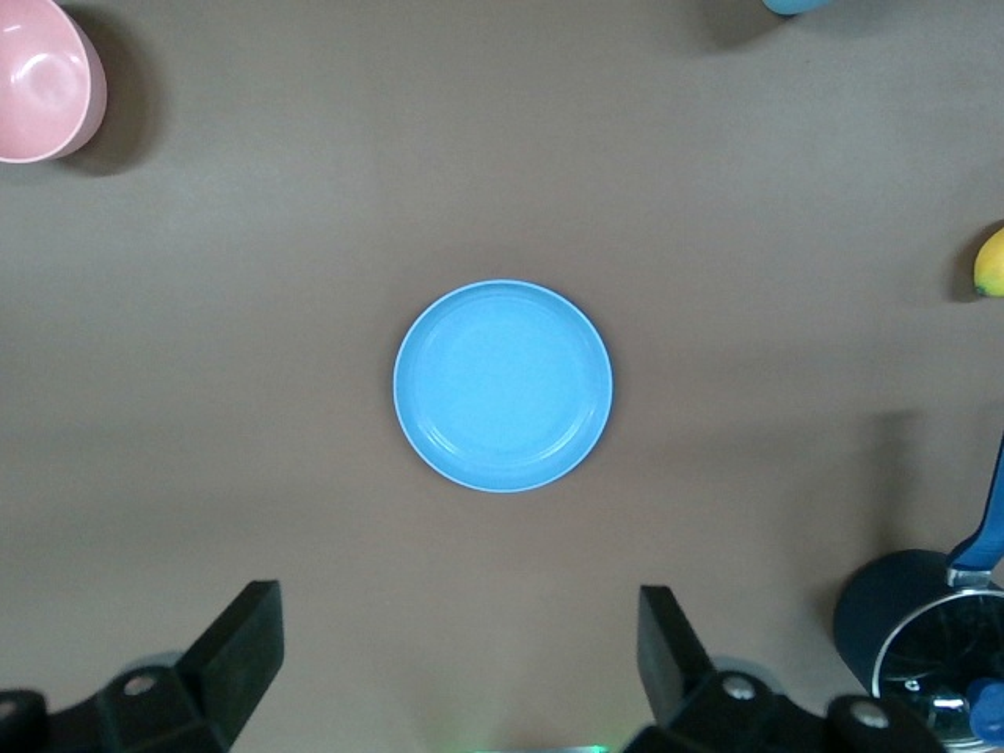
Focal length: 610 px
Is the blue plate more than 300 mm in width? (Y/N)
N
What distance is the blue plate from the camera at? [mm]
around 568 mm
